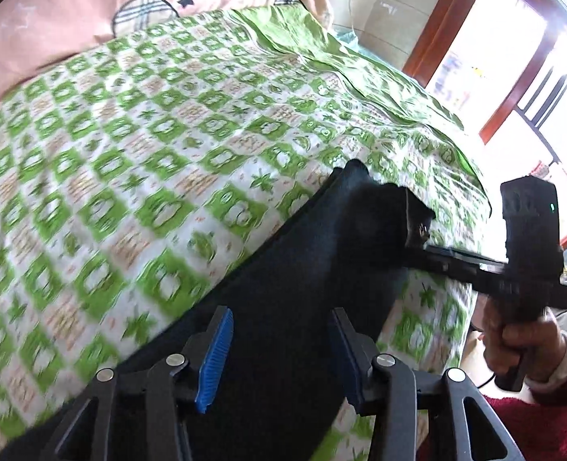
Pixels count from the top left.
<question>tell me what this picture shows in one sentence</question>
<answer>a dark piece of clothing that looks like pants lies on a green and white patterned sheet, with a black gripper at the bottom and another one held by a hand on the right.</answer>
<question>Tell me how far into the scene the spot at [442, 92] sits, measured from the camera. Use centimetres. No need to be exact.</question>
<answer>171 cm</answer>
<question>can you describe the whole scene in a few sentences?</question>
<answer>a dark garment is spread across a bed covered with a green and white checked sheet. black gripper jaws reach in from the bottom edge, and a hand on the right holds another black gripper at the end of the garment. there's pinkish fabric at the top left and a bright opening with a brown frame at the top right.</answer>
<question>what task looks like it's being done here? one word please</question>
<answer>folding</answer>
<question>Compared with the dark pants at [285, 307], is the spot at [255, 244] farther from the camera?</question>
<answer>Yes</answer>
